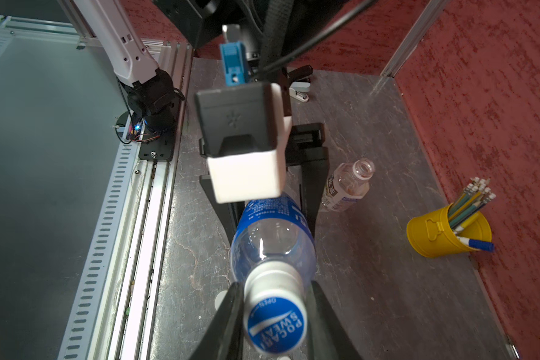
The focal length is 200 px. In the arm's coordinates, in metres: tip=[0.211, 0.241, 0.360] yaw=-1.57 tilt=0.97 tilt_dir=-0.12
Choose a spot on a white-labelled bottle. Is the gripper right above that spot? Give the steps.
White-labelled bottle: at (345, 186)
Where the gripper would land: (275, 295)
Offset right in the image ≈ 0.143 m
Offset up in the image ≈ 0.148 m
Image right, in the arm's axes = (cos(yaw), sin(yaw)) = (cos(-1.57), sin(-1.57)) = (0.001, -1.000)
Image up, in the arm's axes = (-sin(yaw), cos(yaw)) = (1.000, 0.001)
Move = offset right × image right + offset up × image up = 0.143 × (0.001, -1.000) + 0.148 × (1.000, 0.001) = (0.148, -0.143) m
Goal = tip + move = (0.211, 0.241) + (0.148, -0.143) = (0.359, 0.098) m
Length of the move = √(0.148² + (-0.143)²) = 0.206 m
Lined up (within 0.02 m)? 0.206 ≥ 0.02, so no
